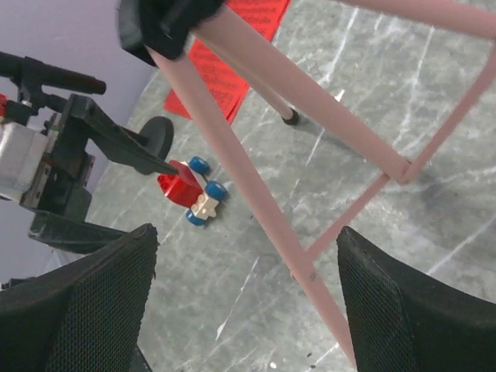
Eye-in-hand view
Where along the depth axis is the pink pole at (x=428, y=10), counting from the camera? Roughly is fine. 18 cm
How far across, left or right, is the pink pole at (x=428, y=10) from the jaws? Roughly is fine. right: 8 cm
